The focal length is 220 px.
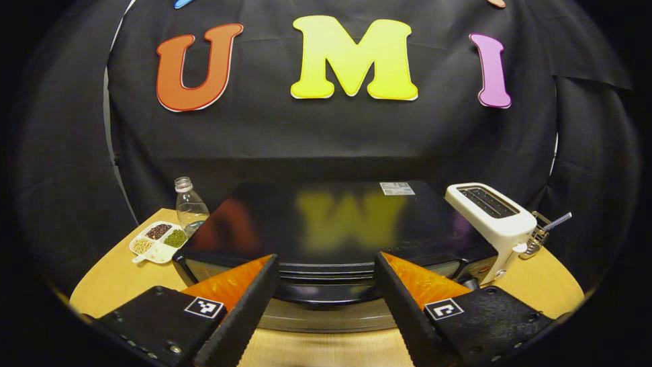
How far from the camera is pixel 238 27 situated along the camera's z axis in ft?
1.250

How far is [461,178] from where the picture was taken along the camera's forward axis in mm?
539

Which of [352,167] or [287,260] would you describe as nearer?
[287,260]

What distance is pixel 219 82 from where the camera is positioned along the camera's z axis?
427 mm

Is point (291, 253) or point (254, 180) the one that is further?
point (254, 180)

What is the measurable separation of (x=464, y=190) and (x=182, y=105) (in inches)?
26.94

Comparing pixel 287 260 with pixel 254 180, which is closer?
pixel 287 260

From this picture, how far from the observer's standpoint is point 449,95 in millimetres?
449

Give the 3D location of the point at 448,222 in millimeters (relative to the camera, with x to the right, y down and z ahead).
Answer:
(131, 50, 200)

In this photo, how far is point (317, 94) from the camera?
450mm

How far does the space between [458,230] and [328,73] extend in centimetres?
45.1

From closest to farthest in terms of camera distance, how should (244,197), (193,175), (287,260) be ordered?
(287,260), (244,197), (193,175)

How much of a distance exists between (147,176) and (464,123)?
96.1 centimetres

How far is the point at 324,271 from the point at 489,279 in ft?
0.980

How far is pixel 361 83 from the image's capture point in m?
0.448

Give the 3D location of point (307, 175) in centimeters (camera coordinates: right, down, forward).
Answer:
(-4.3, -2.2, 50.7)

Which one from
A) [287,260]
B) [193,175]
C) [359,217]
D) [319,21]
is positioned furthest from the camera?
[193,175]

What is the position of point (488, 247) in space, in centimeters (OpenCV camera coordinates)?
(15.2, 7.3, 15.2)

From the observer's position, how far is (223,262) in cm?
15.4

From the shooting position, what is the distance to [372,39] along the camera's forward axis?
1.352 ft

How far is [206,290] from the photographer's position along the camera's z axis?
8.5 cm

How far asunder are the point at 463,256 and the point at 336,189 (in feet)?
0.616

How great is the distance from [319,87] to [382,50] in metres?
0.198
